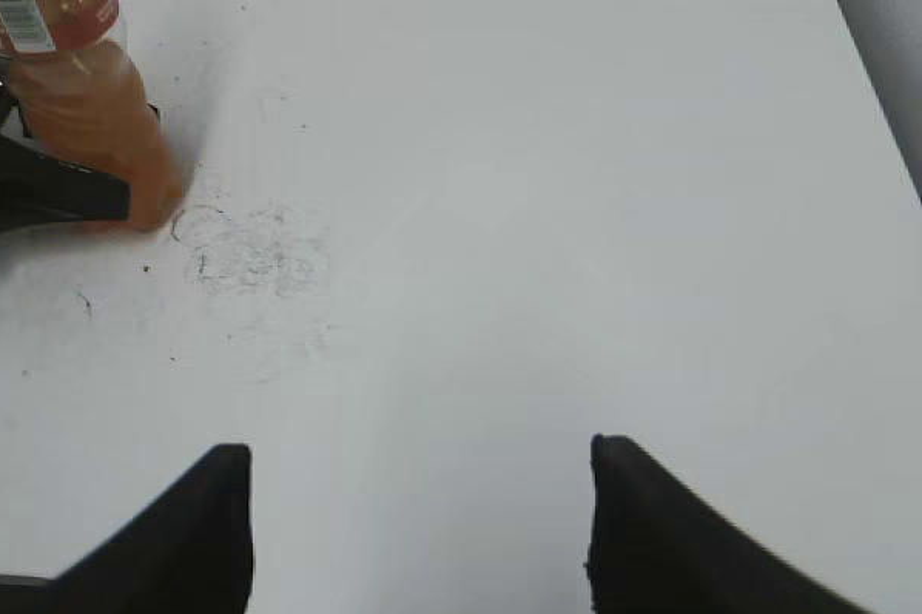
In the left-right direction, how far is the bottle from the fingers? In cm, please. Left by 14.3 cm.
Compute the depth of the bottle in camera coordinates. In cm, please. Approx. 32.1 cm.
For the gripper to line up with the bottle, what vertical move in the end effector's frame is needed? In cm, please. Up by 4.0 cm.
